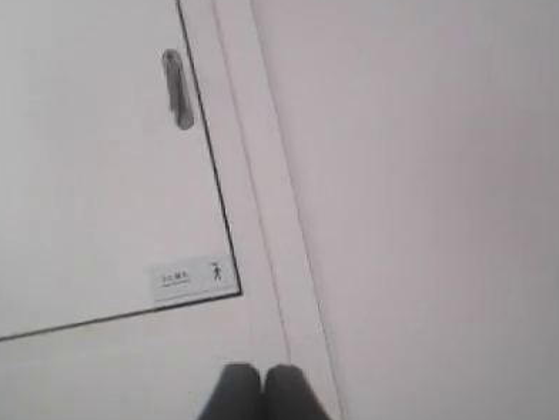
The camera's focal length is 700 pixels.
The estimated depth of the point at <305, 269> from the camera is 74.9 centimetres.
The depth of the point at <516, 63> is 77.3 centimetres.
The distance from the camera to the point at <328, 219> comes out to 76.6 centimetres.
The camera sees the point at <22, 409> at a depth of 75.7 centimetres.
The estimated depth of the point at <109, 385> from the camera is 75.2 centimetres.
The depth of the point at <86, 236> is 75.5 centimetres.
